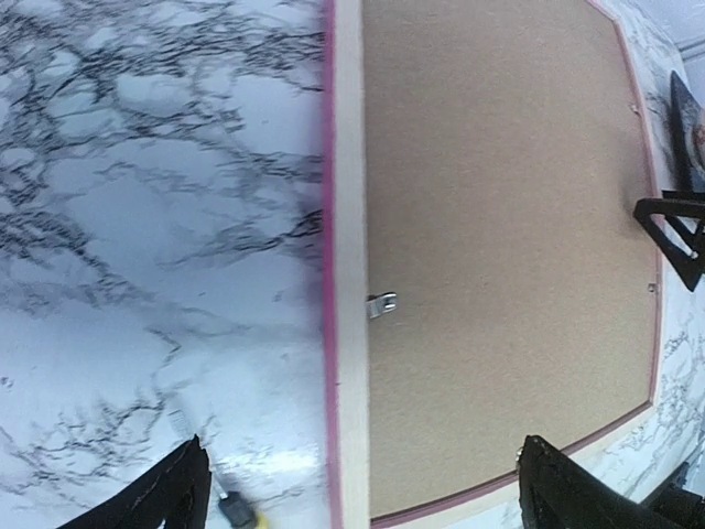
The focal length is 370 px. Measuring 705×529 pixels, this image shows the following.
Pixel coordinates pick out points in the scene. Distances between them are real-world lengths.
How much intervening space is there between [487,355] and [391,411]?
6.3cm

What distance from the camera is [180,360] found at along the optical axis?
0.485ft

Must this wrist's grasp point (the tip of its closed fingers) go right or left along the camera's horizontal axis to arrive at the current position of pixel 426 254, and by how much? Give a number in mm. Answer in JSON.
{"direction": "right", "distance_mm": 32}

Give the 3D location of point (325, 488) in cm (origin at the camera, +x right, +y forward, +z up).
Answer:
(-1.8, 17.1, -11.2)

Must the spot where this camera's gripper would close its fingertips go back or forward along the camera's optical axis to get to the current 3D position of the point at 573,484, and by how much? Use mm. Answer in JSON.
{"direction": "back", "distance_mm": 29}

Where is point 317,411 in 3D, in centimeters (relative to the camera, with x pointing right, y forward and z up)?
(-2.0, 17.0, -6.7)

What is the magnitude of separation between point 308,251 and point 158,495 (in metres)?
0.12

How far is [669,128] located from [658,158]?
0.09m

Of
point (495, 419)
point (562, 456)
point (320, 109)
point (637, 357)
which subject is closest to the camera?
point (562, 456)

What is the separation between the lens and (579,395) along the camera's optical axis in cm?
22.8

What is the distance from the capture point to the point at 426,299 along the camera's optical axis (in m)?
0.18

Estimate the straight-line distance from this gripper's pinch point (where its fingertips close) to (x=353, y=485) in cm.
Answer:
7.9

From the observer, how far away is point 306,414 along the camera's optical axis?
0.552 ft

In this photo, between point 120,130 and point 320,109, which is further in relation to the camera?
point 320,109

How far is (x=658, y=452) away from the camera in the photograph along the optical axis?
0.32 meters

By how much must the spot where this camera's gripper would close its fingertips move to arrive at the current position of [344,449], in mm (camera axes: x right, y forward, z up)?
(-8, 62, -27)

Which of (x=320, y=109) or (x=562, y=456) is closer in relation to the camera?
(x=562, y=456)

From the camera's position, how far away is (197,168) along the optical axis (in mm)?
151

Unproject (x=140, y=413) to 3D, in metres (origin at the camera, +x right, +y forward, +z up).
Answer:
(-0.099, 0.140, -0.064)

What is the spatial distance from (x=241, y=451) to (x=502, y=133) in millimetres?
224

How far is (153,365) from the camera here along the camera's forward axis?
143 millimetres

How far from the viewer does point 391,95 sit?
0.569 ft

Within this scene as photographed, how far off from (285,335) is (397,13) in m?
0.18

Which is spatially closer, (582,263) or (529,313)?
(529,313)

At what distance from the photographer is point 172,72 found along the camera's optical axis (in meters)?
0.14

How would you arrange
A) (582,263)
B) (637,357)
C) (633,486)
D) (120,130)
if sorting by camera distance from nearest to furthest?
(120,130) < (582,263) < (637,357) < (633,486)

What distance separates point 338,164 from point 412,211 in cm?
4.2
